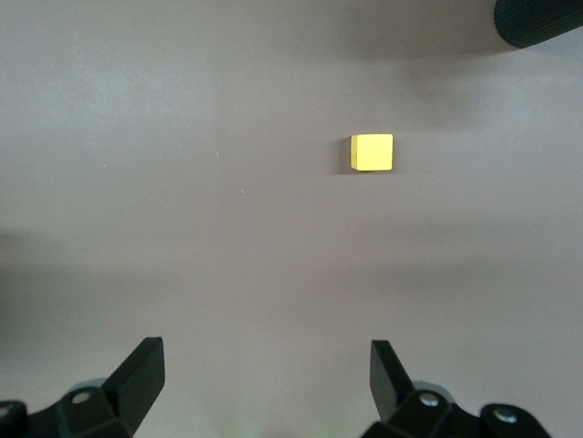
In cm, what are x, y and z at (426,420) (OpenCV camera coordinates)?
(3.7, 5.5, 9.6)

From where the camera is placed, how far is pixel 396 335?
60.2cm

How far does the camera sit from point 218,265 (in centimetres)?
57.3

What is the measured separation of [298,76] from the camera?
51.2 cm

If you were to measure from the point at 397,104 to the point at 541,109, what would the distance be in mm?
218

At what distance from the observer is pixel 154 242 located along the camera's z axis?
0.563 metres

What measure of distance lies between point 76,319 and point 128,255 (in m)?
0.152

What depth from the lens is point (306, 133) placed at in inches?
20.86

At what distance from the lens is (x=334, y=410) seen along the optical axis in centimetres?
63.4

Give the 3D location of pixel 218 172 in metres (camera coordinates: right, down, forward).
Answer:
(-0.116, -0.073, 0.541)

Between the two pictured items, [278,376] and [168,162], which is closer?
[168,162]

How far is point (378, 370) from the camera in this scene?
13.7cm

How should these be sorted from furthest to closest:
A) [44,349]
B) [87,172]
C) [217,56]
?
[44,349]
[87,172]
[217,56]

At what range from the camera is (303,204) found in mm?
553

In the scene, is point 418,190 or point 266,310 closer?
point 418,190

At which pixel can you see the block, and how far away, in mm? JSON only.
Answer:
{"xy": [373, 151], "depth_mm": 488}

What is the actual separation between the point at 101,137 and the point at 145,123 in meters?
0.071

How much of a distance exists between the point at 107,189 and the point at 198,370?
0.340 metres
